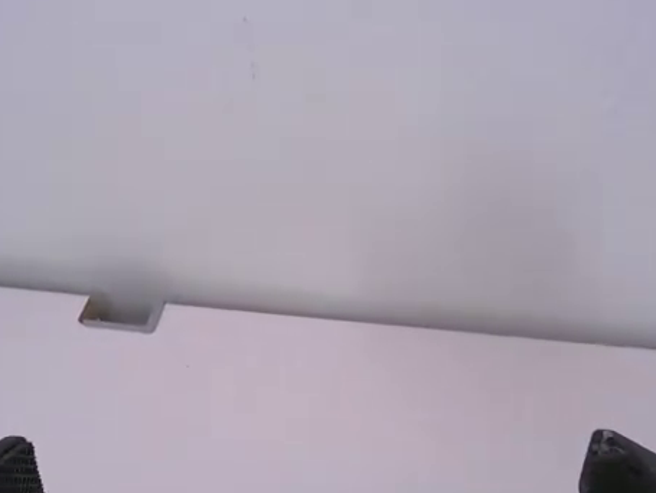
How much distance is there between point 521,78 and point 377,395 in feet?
0.766

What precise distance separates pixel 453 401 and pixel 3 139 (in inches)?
14.76

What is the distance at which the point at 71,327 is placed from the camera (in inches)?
17.61

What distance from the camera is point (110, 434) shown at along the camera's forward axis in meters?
0.380

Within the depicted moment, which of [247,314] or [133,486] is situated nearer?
[133,486]

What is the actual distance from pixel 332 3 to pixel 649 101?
191mm

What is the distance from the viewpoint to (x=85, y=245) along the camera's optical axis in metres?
0.460

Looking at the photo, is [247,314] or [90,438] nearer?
[90,438]

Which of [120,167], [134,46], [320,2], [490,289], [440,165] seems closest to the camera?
[320,2]

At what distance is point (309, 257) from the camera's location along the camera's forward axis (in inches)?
17.47

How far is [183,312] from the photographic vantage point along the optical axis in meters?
0.465

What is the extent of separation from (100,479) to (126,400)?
0.196ft

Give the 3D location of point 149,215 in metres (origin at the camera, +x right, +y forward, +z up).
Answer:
(-0.138, 0.430, 0.024)

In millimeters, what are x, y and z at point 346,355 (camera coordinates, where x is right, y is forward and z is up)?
(14, 438, -84)

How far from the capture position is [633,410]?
1.346ft

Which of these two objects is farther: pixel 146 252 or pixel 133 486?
pixel 146 252

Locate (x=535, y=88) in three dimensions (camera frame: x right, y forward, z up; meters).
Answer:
(0.120, 0.334, 0.092)

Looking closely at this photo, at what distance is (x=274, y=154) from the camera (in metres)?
0.382

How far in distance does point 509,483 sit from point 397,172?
216 mm

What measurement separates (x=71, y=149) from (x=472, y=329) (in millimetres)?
344

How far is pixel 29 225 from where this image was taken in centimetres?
45.0

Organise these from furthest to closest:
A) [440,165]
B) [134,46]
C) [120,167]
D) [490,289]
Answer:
[490,289] → [120,167] → [440,165] → [134,46]

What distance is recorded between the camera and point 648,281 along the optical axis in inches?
16.76
